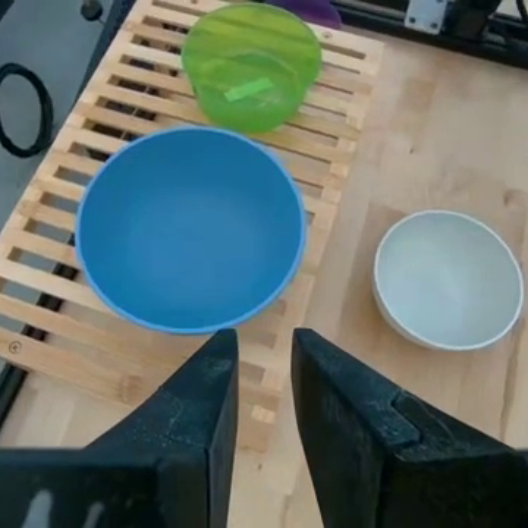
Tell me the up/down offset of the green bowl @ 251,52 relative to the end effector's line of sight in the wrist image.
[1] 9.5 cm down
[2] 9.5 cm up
2

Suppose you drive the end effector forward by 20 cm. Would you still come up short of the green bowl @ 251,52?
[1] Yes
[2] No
1

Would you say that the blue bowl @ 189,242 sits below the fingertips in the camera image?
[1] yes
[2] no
2

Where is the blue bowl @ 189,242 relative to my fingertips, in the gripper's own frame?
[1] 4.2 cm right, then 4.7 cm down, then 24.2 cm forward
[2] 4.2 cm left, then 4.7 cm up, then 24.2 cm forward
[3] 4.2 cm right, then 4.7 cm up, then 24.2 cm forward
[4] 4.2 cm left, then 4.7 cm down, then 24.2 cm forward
4

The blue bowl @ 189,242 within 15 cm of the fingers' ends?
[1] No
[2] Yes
1

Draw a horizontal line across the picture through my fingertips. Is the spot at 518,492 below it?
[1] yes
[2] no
1

